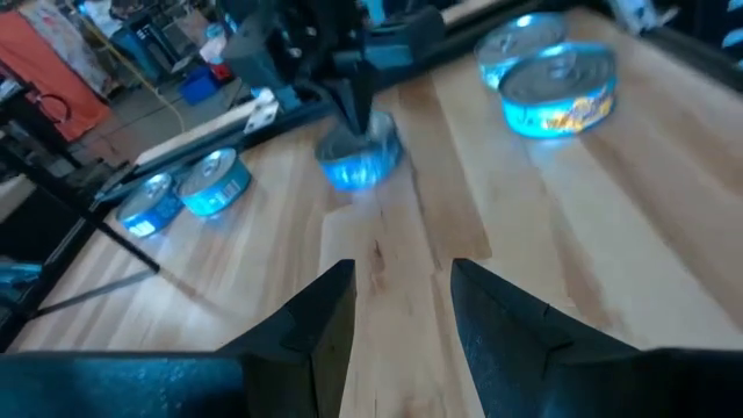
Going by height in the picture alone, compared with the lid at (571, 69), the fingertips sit lower.
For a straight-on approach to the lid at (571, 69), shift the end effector 14.3 centimeters to the right and 6.1 centimeters up.
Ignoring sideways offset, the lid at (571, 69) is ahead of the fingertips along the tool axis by 21.5 centimeters.
